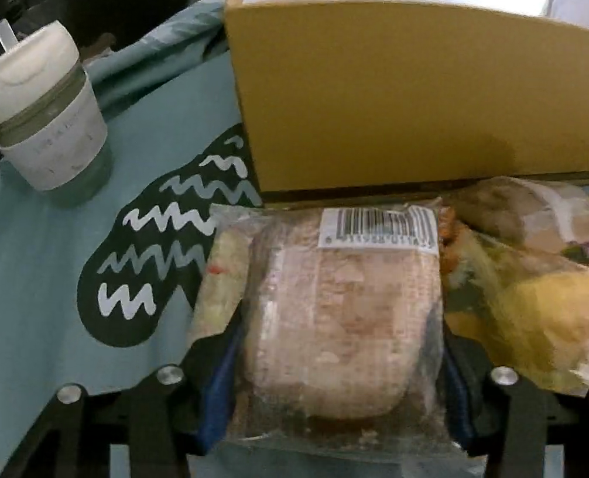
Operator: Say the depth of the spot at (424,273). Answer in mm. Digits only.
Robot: 102
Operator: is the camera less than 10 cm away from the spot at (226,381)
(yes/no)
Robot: Yes
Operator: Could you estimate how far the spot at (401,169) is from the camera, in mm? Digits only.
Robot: 183
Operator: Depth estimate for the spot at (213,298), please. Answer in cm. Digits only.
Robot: 16.0
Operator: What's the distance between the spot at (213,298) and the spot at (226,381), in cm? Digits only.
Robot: 7.7
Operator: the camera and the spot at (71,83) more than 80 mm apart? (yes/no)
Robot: Yes
